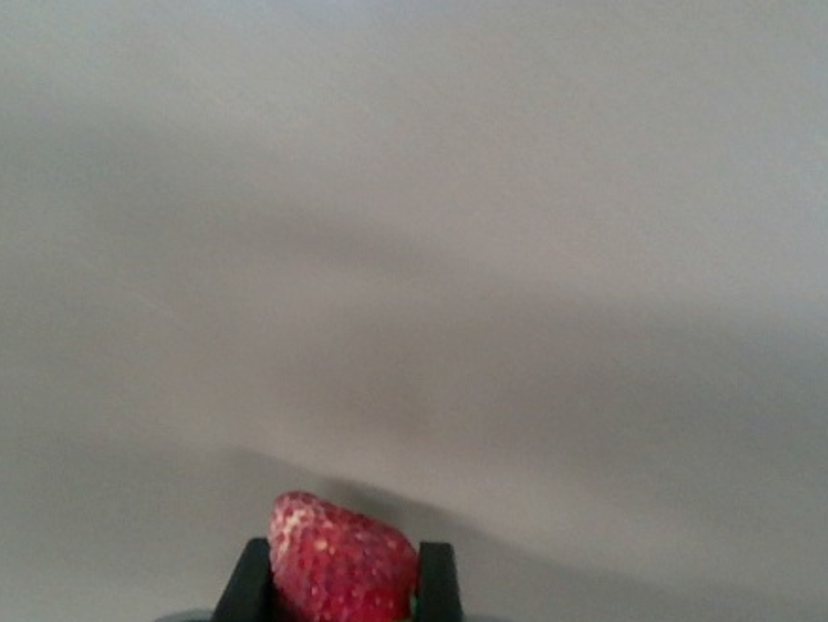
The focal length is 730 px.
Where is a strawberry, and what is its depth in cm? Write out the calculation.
Pixel: (345, 570)
Endpoints: (275, 589), (414, 589)
Size in the image = 414 - 275 = 139 px
Actual size ≈ 2.6 cm
Depth = focal length × actual size / size in the image = 730 × 2.6 / 139 = 13.7 cm
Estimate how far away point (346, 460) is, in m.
0.171
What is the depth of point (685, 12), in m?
0.143
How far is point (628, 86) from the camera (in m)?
0.147
